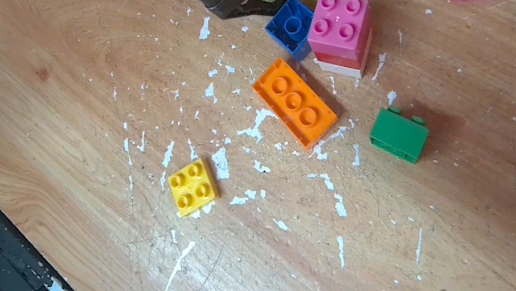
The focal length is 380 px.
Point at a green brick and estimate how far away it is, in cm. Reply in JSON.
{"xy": [398, 136], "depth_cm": 24.0}
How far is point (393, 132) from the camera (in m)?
0.24
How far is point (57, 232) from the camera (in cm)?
33.0
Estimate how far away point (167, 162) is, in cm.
31.7
